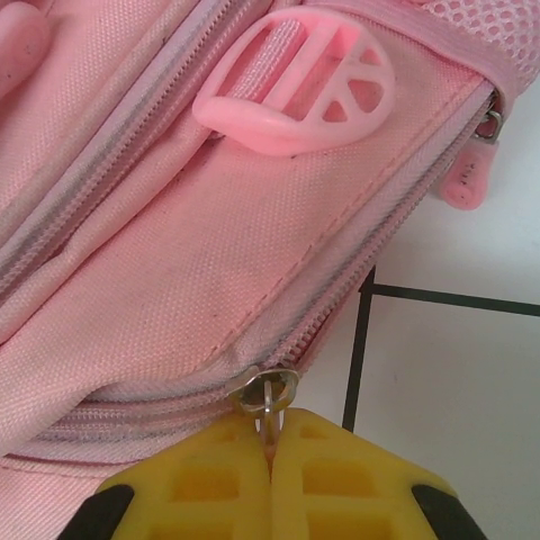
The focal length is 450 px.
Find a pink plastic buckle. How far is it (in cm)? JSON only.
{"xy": [332, 96], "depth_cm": 9.3}
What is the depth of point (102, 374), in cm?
8.4
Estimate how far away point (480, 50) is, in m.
0.101
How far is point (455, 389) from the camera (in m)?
0.144
